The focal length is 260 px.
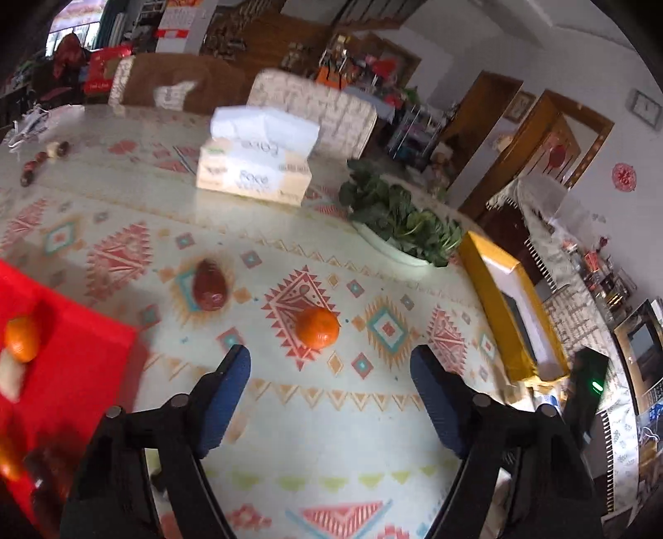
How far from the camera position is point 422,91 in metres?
3.489

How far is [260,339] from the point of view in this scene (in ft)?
0.639

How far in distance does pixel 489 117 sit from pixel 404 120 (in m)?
1.355

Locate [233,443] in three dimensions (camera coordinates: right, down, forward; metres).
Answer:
(-0.065, 0.109, 0.135)

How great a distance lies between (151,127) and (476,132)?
11.588 feet

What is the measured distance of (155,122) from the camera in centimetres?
34.7

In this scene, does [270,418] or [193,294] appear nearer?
[270,418]

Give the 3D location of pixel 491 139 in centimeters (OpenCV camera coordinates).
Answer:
(188.3, -163.8, 221.1)

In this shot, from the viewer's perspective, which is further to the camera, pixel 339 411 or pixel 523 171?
pixel 523 171

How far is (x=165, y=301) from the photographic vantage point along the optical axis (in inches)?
6.94

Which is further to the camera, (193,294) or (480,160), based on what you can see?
(480,160)

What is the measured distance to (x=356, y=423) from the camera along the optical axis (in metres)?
0.180

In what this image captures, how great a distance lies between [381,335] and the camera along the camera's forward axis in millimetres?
249

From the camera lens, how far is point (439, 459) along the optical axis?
17.9 cm

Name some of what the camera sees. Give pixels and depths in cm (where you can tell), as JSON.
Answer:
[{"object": "dark red fruit", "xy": [209, 285], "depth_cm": 17.4}, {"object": "orange tangerine", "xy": [317, 326], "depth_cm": 19.3}, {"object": "tissue box", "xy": [255, 168], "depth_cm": 26.7}, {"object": "red tray", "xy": [62, 353]}]

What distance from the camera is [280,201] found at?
1.018 feet

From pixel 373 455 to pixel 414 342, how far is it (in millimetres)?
132

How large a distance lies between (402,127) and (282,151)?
387.4 centimetres
